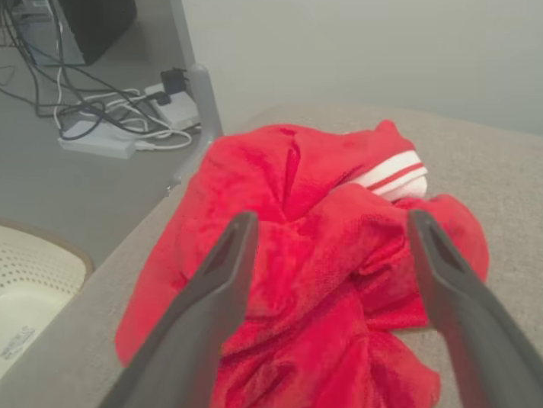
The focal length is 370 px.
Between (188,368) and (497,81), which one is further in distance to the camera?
(497,81)

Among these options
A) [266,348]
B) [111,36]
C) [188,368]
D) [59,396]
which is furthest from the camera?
[111,36]

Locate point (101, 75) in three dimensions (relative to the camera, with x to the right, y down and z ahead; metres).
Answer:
(-0.597, -0.458, 1.432)

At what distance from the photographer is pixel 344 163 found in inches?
7.63

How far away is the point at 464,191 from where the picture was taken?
254mm

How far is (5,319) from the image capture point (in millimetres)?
693

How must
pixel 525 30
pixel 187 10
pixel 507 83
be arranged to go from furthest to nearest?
pixel 187 10, pixel 507 83, pixel 525 30

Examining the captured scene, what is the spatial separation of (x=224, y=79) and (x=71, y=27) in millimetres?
764

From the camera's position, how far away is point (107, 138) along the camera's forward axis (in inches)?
43.48

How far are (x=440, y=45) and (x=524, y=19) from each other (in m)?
0.118

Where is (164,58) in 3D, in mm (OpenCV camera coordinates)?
(-395, -547, 1470)

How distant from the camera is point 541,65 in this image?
18.63 inches

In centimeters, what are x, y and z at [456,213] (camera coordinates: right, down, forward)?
(9.8, 0.6, 18.5)

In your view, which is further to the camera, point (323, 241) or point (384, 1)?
point (384, 1)

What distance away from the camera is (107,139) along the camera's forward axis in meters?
1.098

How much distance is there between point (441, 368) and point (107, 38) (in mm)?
1690

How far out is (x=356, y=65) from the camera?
0.608m

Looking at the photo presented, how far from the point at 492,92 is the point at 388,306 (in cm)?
50.4

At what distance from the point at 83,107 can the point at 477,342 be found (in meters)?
1.311

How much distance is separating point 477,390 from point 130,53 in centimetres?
170.8

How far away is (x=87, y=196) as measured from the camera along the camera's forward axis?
3.247 feet

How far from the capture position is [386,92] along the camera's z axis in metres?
0.613

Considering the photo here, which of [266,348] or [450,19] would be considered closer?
[266,348]
